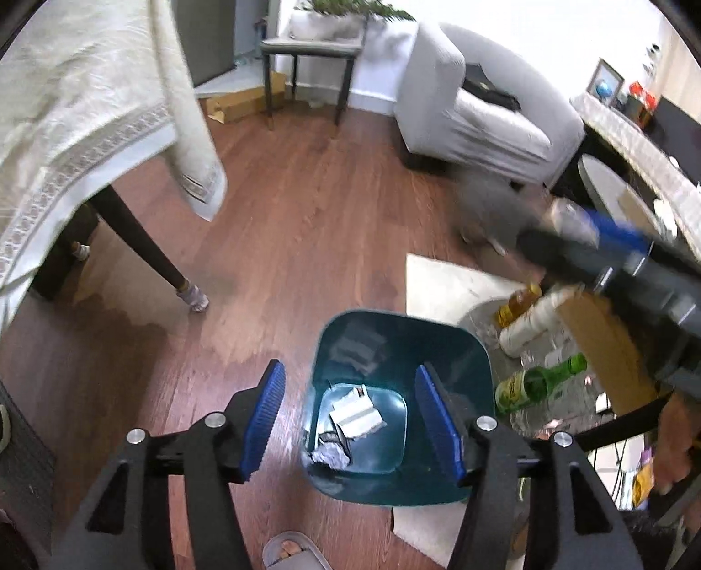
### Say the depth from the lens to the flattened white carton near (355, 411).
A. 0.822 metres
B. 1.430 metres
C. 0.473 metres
C

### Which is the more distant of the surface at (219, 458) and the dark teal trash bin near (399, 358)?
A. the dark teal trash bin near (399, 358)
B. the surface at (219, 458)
A

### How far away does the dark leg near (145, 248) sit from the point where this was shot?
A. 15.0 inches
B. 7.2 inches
A

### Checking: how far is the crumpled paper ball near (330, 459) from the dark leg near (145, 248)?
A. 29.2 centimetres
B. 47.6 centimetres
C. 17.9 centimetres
B

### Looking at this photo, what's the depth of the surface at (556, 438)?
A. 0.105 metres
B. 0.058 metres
B

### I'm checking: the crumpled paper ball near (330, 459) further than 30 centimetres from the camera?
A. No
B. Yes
B

